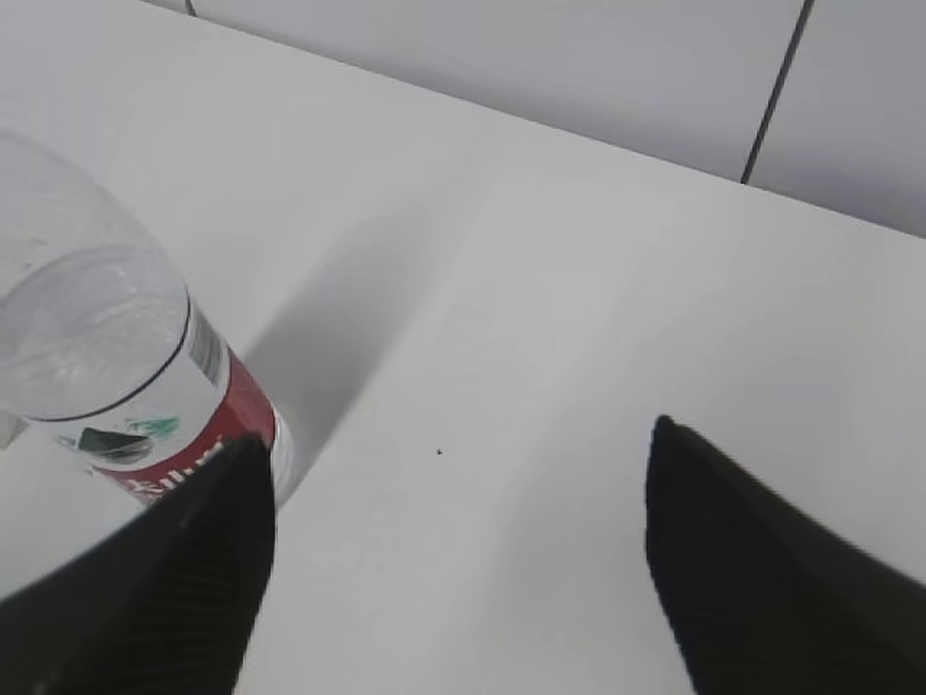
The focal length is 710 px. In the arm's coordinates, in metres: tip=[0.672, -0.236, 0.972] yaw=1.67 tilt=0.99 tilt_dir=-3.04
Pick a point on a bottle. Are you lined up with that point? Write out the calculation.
Bottle: pixel (117, 368)
Where the gripper would land, going straight down: (462, 641)
Offset right in the picture ≈ -0.095 m
Offset up in the picture ≈ 0.056 m
Picture right, in the arm's axes = (cos(yaw), sin(yaw)) = (cos(1.67), sin(1.67)) = (-0.099, 0.995)
Picture up, in the arm's axes = (-sin(yaw), cos(yaw)) = (-0.995, -0.099)
Move = offset right × picture right + offset up × picture up = -0.095 × (-0.099, 0.995) + 0.056 × (-0.995, -0.099) = (-0.046, -0.100) m
New position = tip + move = (0.672, -0.236) + (-0.046, -0.100) = (0.626, -0.336) m
Length of the move = √((-0.046)² + (-0.100)²) = 0.110 m
Lined up (within 0.02 m)? 0.110 ≥ 0.02, so no
